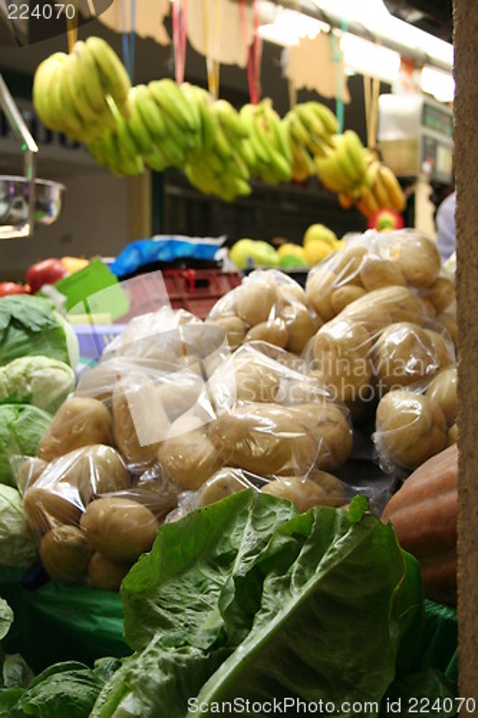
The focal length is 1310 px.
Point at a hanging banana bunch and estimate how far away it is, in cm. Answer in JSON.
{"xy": [82, 91], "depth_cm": 301.8}
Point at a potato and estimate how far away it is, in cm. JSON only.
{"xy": [264, 440], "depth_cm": 134.9}
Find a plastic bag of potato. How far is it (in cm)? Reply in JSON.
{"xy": [277, 487], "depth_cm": 131.6}
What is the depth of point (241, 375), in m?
1.429
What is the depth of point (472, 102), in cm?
98.6
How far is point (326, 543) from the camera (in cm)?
103.9
